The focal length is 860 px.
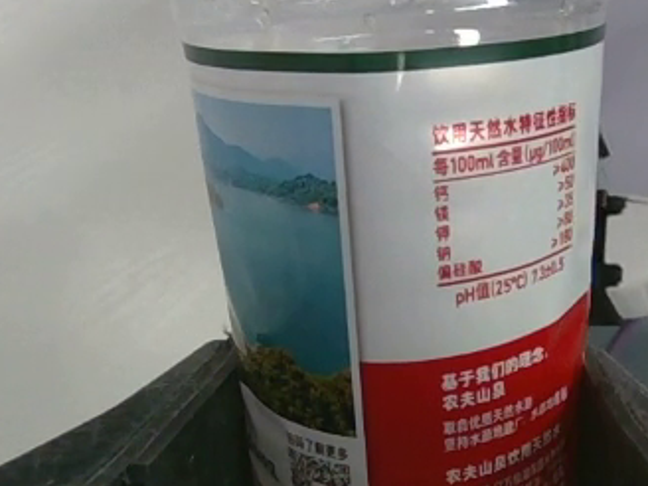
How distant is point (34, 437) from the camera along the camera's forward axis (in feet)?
1.332

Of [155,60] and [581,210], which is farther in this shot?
[155,60]

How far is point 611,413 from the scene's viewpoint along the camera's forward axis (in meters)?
0.104

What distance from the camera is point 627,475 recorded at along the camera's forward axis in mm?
94

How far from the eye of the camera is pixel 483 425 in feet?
0.363

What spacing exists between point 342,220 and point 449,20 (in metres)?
0.026

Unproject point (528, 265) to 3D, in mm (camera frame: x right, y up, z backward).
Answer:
(26, -3, -106)

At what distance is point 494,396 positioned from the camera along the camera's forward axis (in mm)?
110

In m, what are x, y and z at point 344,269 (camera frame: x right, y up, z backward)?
(0.003, -0.003, -0.105)

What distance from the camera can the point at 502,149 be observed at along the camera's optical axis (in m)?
0.100

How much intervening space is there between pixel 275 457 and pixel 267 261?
30 millimetres

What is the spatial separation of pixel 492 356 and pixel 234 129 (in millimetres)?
43

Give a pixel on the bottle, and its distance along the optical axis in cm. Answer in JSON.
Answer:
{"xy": [396, 238], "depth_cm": 10.2}

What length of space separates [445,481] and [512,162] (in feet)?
0.142

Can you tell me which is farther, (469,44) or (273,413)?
(273,413)

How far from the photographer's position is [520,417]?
4.43 inches

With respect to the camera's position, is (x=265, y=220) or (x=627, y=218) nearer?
(x=265, y=220)

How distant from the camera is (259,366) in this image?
11.9cm
